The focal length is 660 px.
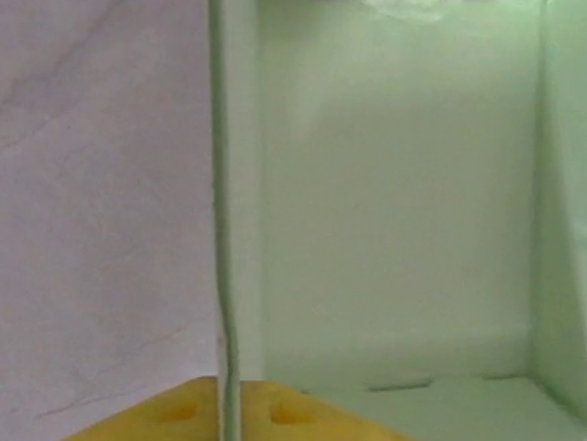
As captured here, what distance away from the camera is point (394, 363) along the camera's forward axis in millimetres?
249

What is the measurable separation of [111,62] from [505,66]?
0.140 m

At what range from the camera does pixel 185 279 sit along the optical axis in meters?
0.245

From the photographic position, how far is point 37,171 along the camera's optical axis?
0.761 feet

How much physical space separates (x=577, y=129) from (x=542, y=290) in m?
0.058

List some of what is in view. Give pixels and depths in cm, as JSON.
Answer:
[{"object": "tray", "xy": [408, 250], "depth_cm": 24.1}]

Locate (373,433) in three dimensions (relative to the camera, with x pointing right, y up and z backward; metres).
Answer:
(0.009, -0.024, -0.077)

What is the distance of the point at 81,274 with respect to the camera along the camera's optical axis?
23.8 cm

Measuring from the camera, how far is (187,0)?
0.777ft

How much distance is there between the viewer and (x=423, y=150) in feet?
0.772

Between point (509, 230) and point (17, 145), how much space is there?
7.05 inches

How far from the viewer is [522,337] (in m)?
0.249

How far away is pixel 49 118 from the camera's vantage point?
23.1cm

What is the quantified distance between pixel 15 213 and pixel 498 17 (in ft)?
0.605

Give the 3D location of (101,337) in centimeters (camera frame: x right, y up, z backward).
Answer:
(-7.1, -4.3, -24.1)
